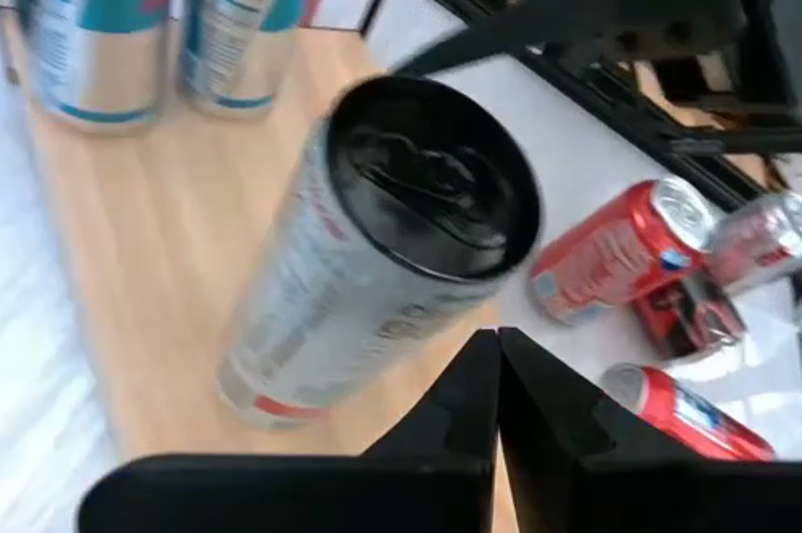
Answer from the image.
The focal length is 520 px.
- With x growing to the right, is centre_x minus the red can at x=629, y=251's x greater than zero?
- No.
- A cursor meant for the red can at x=629, y=251 was placed on the black-topped can at x=409, y=223 by mistake. Which direction, as seen in this photo, corrects it: left or right?
- Right.
- Suppose a coordinate system puts the black-topped can at x=409, y=223 at a lower x than the silver-and-blue can at x=102, y=2. Toward which image side, right or left, does x increase?
- Left.
- If the photo is cropped starting at the upper edge, would the silver-and-blue can at x=102, y=2 be removed before the black-topped can at x=409, y=223?
- Yes.
- Which of the black-topped can at x=409, y=223 or the silver-and-blue can at x=102, y=2 leaves more empty space between itself and the top of the image?
- The black-topped can.
- Considering only the black-topped can at x=409, y=223 and the silver-and-blue can at x=102, y=2, is the silver-and-blue can at x=102, y=2 in the foreground or the background?
- The background.
